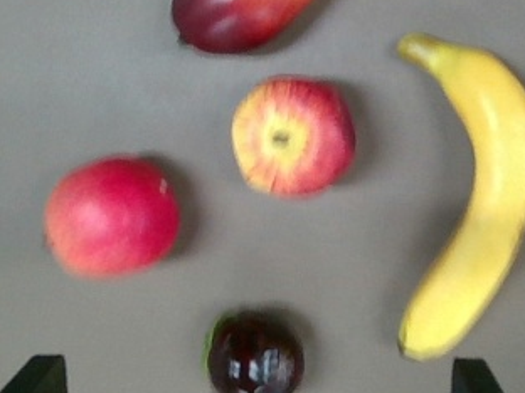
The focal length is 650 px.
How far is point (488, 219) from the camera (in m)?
0.36
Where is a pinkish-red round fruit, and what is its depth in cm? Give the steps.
Position in the image: (113, 207)
Edge pixels: (48, 238), (174, 196)
Span in pixels = √((174 - 48)² + (238 - 196)²) = 133 px
True span ≈ 7.9 cm
Depth = focal length × true span / span in pixels = 650 × 7.9 / 133 = 38.6 cm
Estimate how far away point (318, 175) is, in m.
0.35
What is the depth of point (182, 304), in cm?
44.6
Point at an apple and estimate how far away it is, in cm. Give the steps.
Position in the image: (291, 126)
Edge pixels: (233, 136), (354, 136)
Span in pixels = 354 - 233 = 121 px
True span ≈ 6.6 cm
Depth = focal length × true span / span in pixels = 650 × 6.6 / 121 = 35.5 cm
